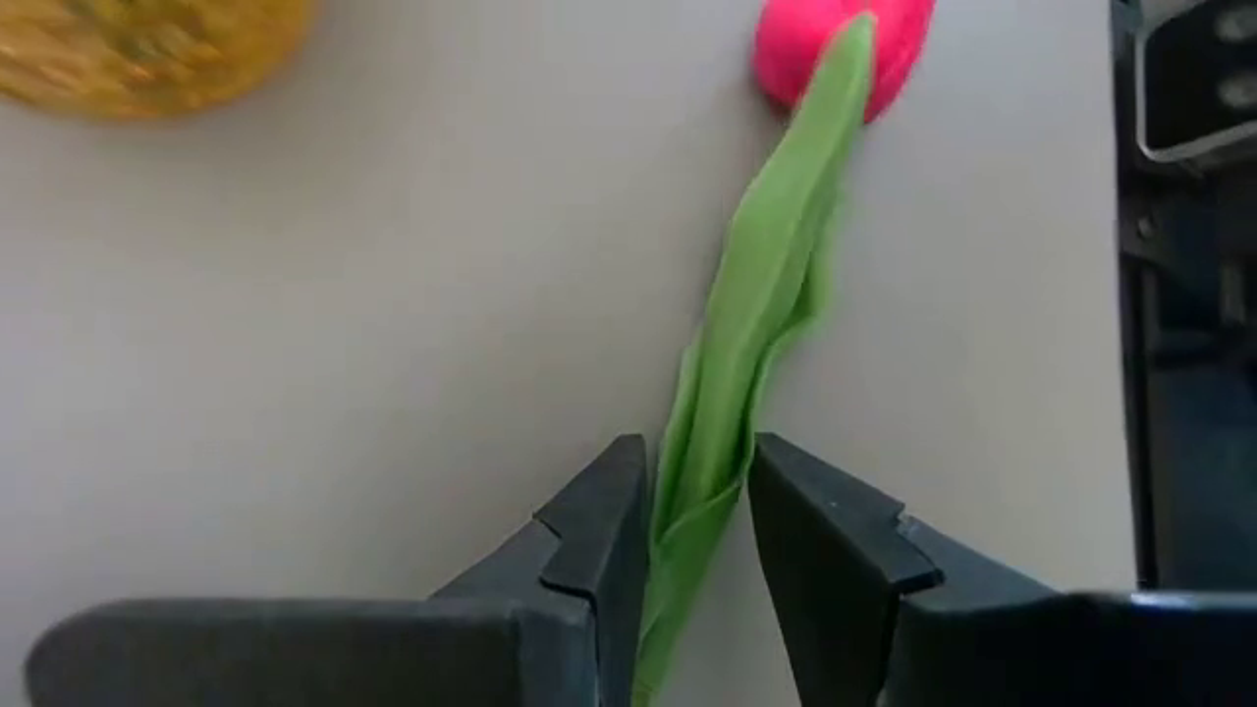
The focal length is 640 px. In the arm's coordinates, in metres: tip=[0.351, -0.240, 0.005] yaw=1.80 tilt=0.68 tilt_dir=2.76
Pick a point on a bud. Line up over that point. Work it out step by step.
Bud: at (782, 52)
Going straight down, the gripper lands at: (692, 470)
Error right in the image ≈ 0.014 m
Error up in the image ≈ 0.076 m
Image right, in the arm's axes = (cos(yaw), sin(yaw)) = (cos(1.80), sin(1.80)) = (-0.227, 0.974)
Image up, in the arm's axes = (-sin(yaw), cos(yaw)) = (-0.974, -0.227)
Move = error right · image right + error up · image up = 0.014 · (-0.227, 0.974) + 0.076 · (-0.974, -0.227) = (-0.077, -0.004) m
New position = tip + move = (0.351, -0.240) + (-0.077, -0.004) = (0.274, -0.244) m
Distance to move = √((-0.077)² + (-0.004)²) = 0.077 m
Lined up already (within 0.02 m)? 0.077 ≥ 0.02, so no
